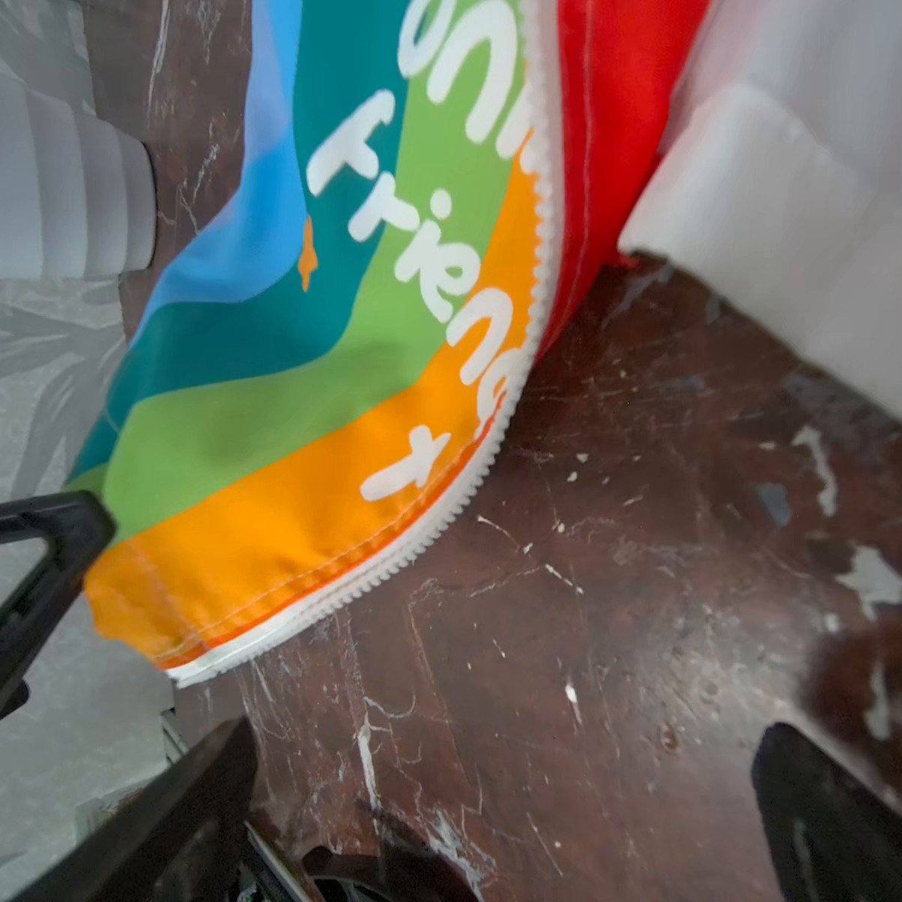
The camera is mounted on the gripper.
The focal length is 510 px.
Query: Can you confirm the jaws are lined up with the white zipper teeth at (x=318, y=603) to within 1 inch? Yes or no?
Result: no
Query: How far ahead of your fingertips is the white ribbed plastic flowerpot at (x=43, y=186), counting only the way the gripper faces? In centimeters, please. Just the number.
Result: 30.3
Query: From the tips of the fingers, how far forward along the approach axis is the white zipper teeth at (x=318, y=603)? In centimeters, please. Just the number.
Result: 5.2
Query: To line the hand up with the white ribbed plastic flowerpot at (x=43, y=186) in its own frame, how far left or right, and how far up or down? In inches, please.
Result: 11.2 to the left; 3.4 up
